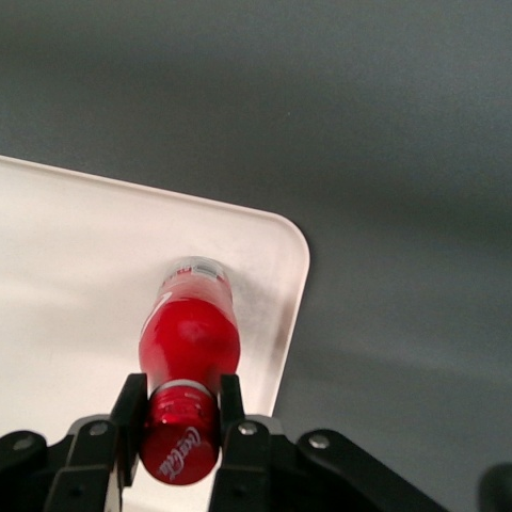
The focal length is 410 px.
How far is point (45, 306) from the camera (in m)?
0.325
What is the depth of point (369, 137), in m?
0.294
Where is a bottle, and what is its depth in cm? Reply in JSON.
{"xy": [190, 346], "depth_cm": 17.1}
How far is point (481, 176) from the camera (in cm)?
29.1
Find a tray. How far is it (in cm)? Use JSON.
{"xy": [10, 274], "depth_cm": 32.5}
